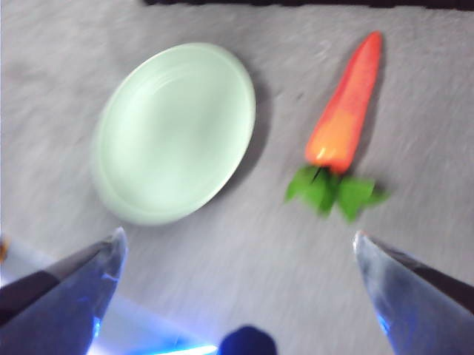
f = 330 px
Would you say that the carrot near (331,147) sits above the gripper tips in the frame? Yes.
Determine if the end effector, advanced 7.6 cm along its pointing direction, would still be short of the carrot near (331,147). Yes.
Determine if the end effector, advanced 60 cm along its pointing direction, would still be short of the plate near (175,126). No.
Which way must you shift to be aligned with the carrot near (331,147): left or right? Right.
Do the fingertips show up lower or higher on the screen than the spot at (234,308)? Higher.
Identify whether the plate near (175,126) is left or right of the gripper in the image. Left.
